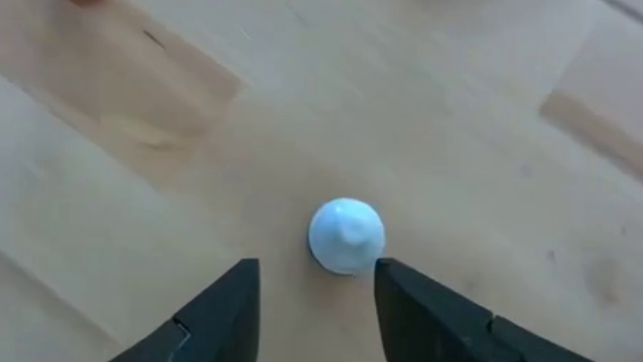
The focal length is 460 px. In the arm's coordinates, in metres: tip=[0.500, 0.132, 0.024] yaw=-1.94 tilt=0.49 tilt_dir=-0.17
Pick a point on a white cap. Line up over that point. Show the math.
White cap: at (347, 233)
Spot straight below the gripper: (327, 280)
Error right in the image ≈ 0.006 m
Error up in the image ≈ 0.013 m
Image right, in the arm's axes = (cos(yaw), sin(yaw)) = (cos(-1.94), sin(-1.94)) = (-0.361, -0.933)
Image up, in the arm's axes = (-sin(yaw), cos(yaw)) = (0.933, -0.361)
Move = error right · image right + error up · image up = 0.006 · (-0.361, -0.933) + 0.013 · (0.933, -0.361) = (0.010, -0.010) m
Target = tip + move = (0.500, 0.132) + (0.010, -0.010) = (0.510, 0.122) m
Length of the move = √(0.010² + (-0.010)²) = 0.014 m
Already lined up (within 0.02 m)? 0.014 < 0.02, so yes
